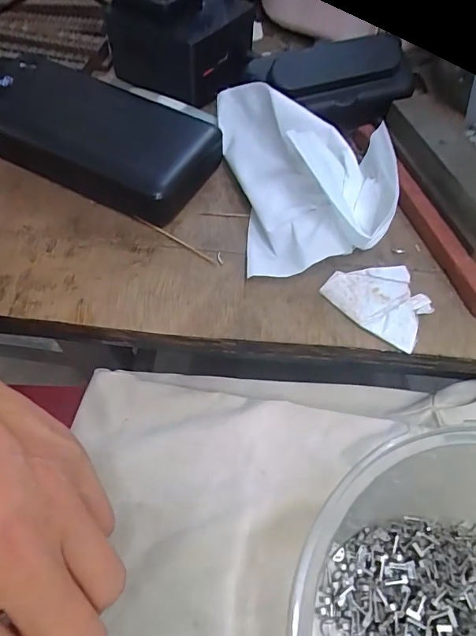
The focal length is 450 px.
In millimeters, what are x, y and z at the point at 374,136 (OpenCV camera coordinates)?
(76, -101, 248)

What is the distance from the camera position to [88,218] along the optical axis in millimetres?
256

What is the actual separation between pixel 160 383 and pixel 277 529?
0.094 m

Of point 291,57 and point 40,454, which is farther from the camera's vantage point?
point 291,57

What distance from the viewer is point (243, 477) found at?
0.205m

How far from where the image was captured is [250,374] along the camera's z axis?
24.4 cm

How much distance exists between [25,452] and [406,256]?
0.210 meters

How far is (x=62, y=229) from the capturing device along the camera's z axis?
250mm

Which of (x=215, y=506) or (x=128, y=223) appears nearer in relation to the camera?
(x=215, y=506)

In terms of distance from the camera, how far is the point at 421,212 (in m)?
0.257

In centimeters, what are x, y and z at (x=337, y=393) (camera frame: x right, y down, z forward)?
(5.6, 4.3, 25.2)

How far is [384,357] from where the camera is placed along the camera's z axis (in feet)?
0.740

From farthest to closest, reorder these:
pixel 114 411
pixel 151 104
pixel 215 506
pixel 151 104 > pixel 114 411 > pixel 215 506

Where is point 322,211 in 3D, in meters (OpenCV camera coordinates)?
(0.046, -0.058, 0.245)

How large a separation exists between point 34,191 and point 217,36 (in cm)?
14.4

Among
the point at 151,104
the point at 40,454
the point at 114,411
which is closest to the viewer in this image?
the point at 40,454

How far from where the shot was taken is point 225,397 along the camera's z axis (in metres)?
0.234

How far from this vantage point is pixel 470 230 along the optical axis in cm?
23.7

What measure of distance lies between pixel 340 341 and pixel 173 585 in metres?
0.131

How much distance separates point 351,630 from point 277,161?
238 millimetres

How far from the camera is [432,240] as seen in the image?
0.252 m

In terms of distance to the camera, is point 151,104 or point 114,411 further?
point 151,104

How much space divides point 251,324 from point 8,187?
16.9 centimetres
